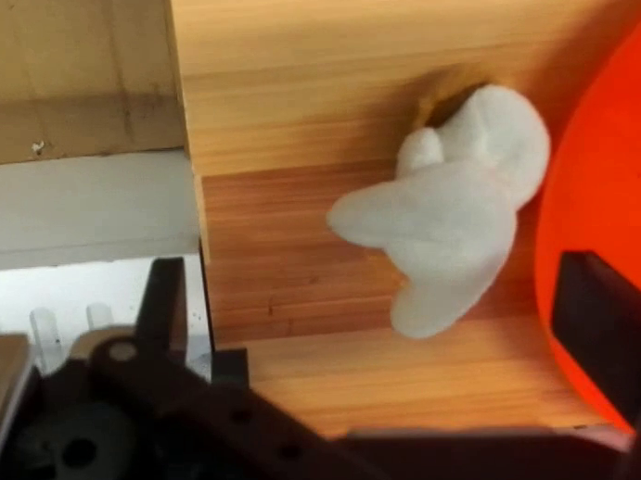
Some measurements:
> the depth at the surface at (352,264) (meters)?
0.225 m
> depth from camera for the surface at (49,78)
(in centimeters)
28.4 cm
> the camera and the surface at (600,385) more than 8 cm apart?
yes
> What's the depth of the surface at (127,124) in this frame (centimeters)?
29.8 cm
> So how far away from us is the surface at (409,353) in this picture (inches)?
9.6 in
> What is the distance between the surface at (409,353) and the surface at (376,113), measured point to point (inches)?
3.5 in
